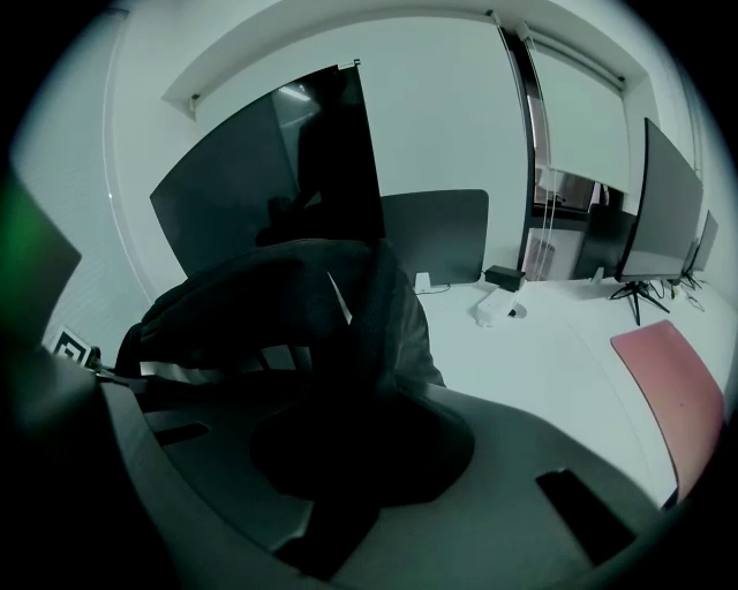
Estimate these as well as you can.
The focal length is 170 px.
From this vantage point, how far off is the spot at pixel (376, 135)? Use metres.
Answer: 0.431
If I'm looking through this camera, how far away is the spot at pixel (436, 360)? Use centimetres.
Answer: 28.4
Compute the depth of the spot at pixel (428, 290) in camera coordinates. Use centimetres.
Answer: 44.8
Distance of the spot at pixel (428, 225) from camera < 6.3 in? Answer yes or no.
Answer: No
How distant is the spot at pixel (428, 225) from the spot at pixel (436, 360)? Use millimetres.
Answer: 286
